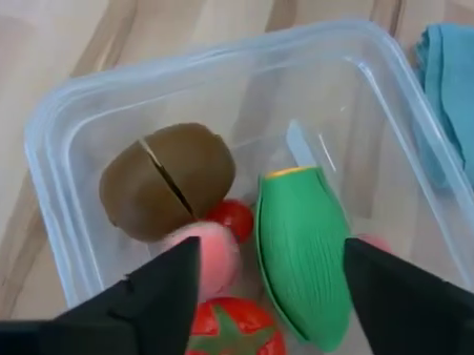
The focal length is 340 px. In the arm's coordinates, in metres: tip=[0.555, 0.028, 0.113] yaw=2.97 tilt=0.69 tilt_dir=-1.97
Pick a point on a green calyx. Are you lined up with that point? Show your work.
Green calyx: pixel (230, 336)
Where the gripper would land if lowered straight down: (235, 275)
Offset right in the picture ≈ -0.007 m
Offset up in the picture ≈ -0.028 m
Picture right, in the arm's axes = (cos(yaw), sin(yaw)) = (cos(2.97), sin(2.97)) = (-0.985, 0.171)
Picture up, in the arm's axes = (-sin(yaw), cos(yaw)) = (-0.171, -0.985)
Move = offset right × picture right + offset up × picture up = -0.007 × (-0.985, 0.171) + (-0.028) × (-0.171, -0.985) = (0.012, 0.026) m
Goal = tip + move = (0.555, 0.028) + (0.012, 0.026) = (0.567, 0.054) m
Distance to move = √(0.012² + 0.026²) = 0.029 m
Lined up (within 0.02 m)? 0.029 ≥ 0.02, so no
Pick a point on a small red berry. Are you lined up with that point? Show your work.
Small red berry: pixel (234, 218)
Where the gripper would land if lowered straight down: (235, 275)
Offset right in the picture ≈ -0.004 m
Offset up in the picture ≈ 0.025 m
Picture right, in the arm's axes = (cos(yaw), sin(yaw)) = (cos(2.97), sin(2.97)) = (-0.985, 0.171)
Picture up, in the arm's axes = (-sin(yaw), cos(yaw)) = (-0.171, -0.985)
Move = offset right × picture right + offset up × picture up = -0.004 × (-0.985, 0.171) + 0.025 × (-0.171, -0.985) = (0.000, -0.025) m
Goal = tip + move = (0.555, 0.028) + (0.000, -0.025) = (0.555, 0.003) m
Distance to move = √(0.000² + (-0.025)²) = 0.025 m
Lined up (within 0.02 m)? 0.025 ≥ 0.02, so no
